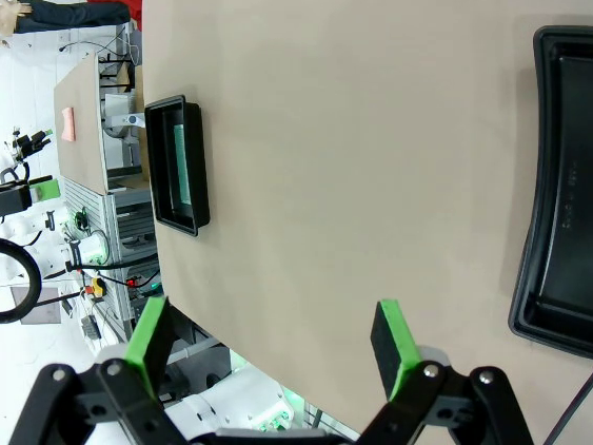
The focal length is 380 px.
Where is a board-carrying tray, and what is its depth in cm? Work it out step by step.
Position in the image: (165, 165)
Edges: (171, 97), (182, 231)
Span in pixels = √((182 - 171)² + (231 - 97)²) = 134 px
Physical span ≈ 18.7 cm
Distance = focal length × physical span / span in pixels = 380 × 18.7 / 134 = 53.0 cm
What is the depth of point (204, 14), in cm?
45.2
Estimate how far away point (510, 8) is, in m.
0.19
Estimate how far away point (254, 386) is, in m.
0.68
